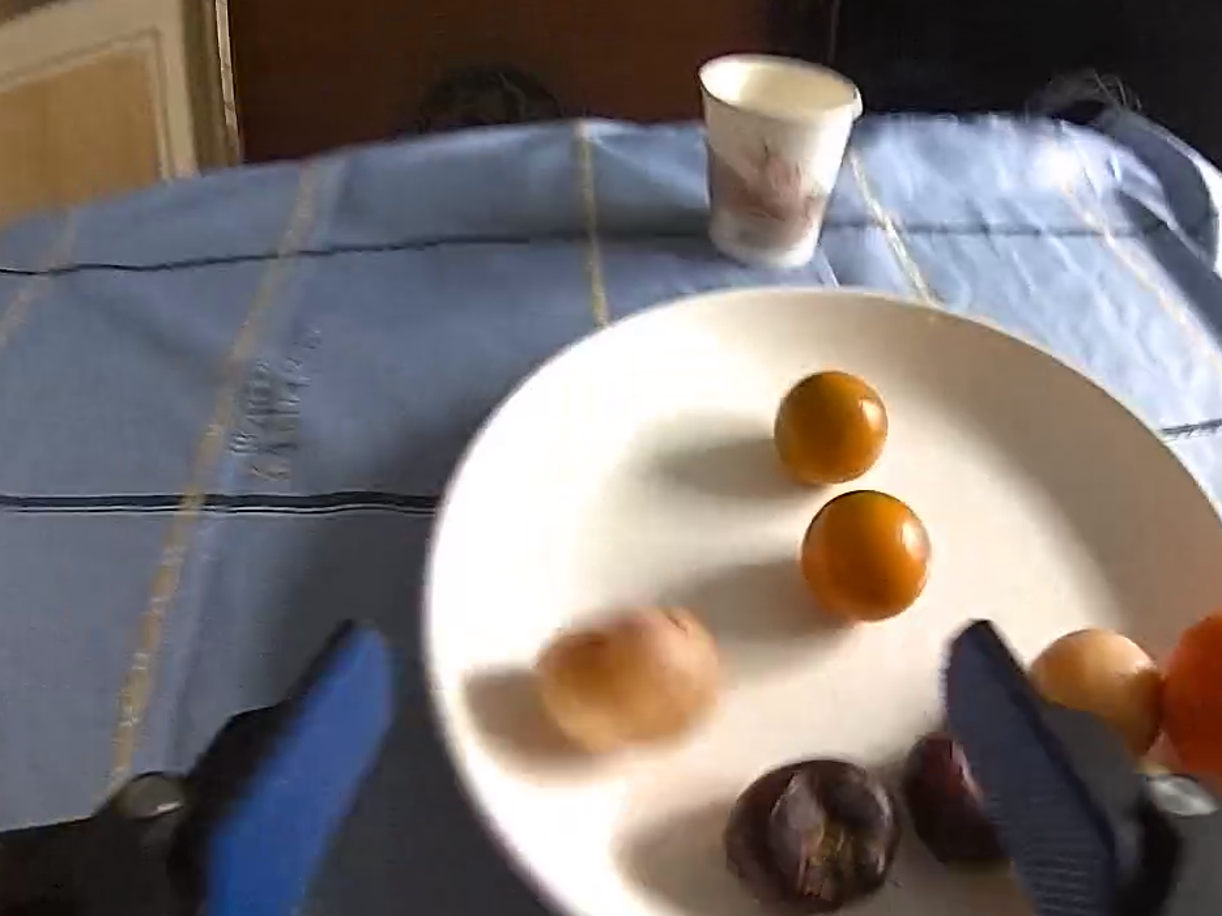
Operator: If arms enter from the left and right edges of the photo and the nearer arm always does the grasp, should the left arm take the white plate at pixel (1068,397)? Return JSON.
Robot: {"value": "no"}
Operator: Sorting items by how far they are from the camera, closest first, does the tan fruit at pixel (633,677) come after the paper cup? Return JSON.
Robot: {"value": "no"}
Operator: Suppose a person claims the paper cup is closer to the lens than the tan fruit at pixel (633,677). Is that person right or wrong? Return JSON.
Robot: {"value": "wrong"}
Operator: Would the gripper need to open less wide for the paper cup than for the tan fruit at pixel (633,677)? Return JSON.
Robot: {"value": "no"}
Operator: Two boxes are each made to snugly fit one item, the paper cup or the tan fruit at pixel (633,677). Which box is made for the tan fruit at pixel (633,677), the bigger box or the smaller box? Return JSON.
Robot: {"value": "the smaller box"}
